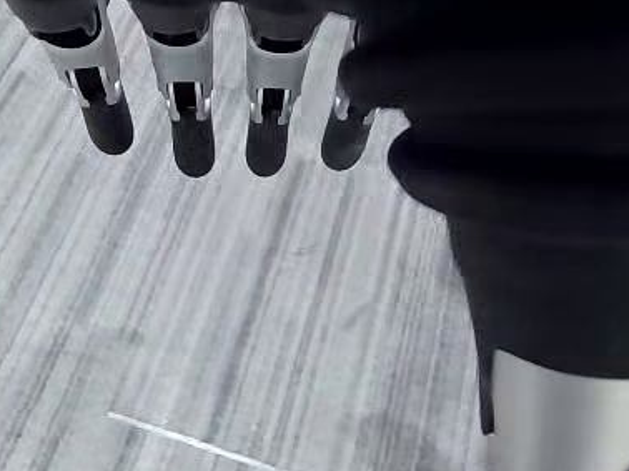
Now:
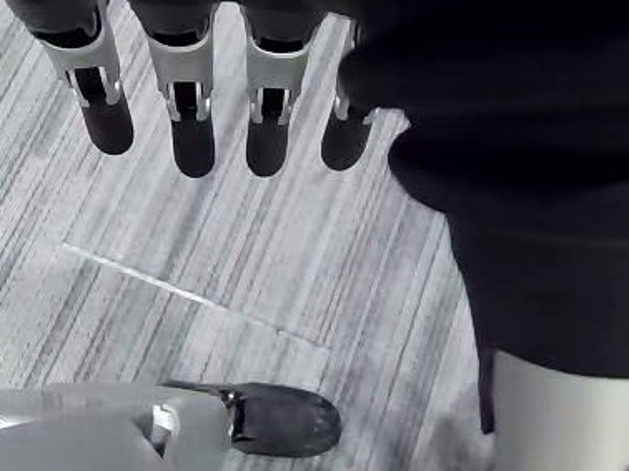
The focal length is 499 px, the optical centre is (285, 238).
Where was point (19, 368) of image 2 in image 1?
out of view
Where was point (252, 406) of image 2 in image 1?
out of view
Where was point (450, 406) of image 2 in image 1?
out of view
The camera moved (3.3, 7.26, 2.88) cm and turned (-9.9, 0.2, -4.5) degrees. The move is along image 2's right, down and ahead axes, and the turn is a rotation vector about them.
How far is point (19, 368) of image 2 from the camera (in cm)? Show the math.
In image 1: out of view, so can't triangulate
Depth by eye ~ 49.8 cm
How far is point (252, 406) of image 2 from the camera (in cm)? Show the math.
In image 1: out of view, so can't triangulate
Depth by eye ~ 48.5 cm
